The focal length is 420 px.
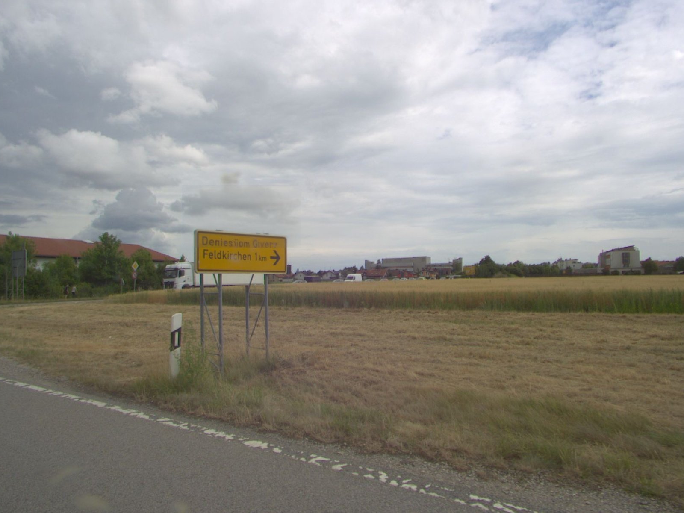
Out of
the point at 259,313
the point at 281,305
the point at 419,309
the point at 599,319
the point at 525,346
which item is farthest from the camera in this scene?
the point at 281,305

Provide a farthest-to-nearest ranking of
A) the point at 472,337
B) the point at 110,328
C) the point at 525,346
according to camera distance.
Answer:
1. the point at 110,328
2. the point at 472,337
3. the point at 525,346

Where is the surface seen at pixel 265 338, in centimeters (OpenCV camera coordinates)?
(-213, 219, 1156)

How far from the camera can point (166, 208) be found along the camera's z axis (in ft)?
21.2

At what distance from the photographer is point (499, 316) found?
16.2 meters

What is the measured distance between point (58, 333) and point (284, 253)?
908 centimetres

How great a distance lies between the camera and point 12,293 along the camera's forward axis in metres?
42.6

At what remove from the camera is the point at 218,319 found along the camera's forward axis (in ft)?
55.0

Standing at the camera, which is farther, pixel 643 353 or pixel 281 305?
pixel 281 305

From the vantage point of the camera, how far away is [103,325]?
553 inches

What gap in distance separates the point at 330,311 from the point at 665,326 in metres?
12.5

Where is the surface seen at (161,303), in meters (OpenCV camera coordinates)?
(-11.38, 2.84, 26.08)

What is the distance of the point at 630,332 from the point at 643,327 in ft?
4.68

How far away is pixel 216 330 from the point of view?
1319cm

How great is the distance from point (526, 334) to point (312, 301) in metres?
13.7

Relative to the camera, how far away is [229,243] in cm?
705

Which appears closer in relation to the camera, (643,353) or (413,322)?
(643,353)

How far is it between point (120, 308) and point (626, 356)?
22.6 m

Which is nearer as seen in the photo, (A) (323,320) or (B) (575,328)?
(B) (575,328)

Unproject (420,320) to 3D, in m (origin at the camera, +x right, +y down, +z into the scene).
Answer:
(2.86, 2.27, 15.50)

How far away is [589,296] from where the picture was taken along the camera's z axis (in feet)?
59.6

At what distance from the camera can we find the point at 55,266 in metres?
51.4

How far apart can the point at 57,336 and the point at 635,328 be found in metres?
16.8
